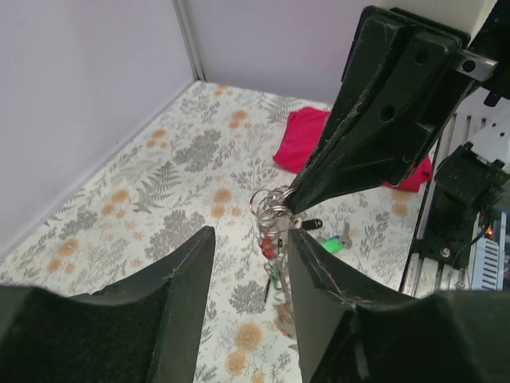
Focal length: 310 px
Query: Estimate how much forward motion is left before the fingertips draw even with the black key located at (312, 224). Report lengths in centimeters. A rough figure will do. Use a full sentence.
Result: The approach-axis offset between the TCP and the black key located at (312, 224) is 24 centimeters.
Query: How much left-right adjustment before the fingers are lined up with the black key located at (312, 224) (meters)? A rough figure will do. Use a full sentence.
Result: The off-center distance of the black key located at (312, 224) from the gripper centerline is 0.11 meters to the right.
